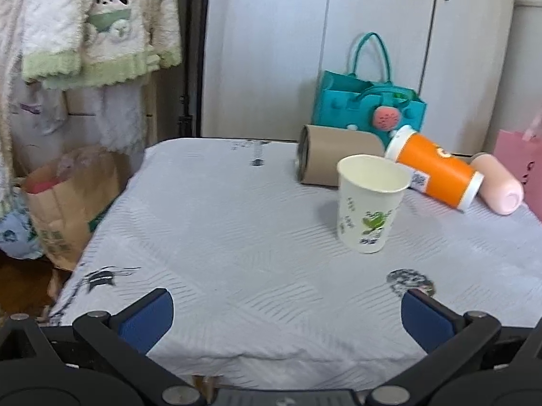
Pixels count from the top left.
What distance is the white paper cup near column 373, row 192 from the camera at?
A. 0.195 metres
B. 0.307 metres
B. 0.307 metres
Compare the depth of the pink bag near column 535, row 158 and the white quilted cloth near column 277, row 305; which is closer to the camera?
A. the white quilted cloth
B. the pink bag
A. the white quilted cloth
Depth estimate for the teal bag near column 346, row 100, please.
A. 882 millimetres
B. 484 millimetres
A. 882 millimetres
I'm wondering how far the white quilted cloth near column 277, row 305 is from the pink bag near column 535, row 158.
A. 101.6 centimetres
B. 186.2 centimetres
A. 101.6 centimetres
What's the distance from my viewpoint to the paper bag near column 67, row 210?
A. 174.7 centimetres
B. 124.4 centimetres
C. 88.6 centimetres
C. 88.6 centimetres
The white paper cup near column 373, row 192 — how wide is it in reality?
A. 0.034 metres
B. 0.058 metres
B. 0.058 metres
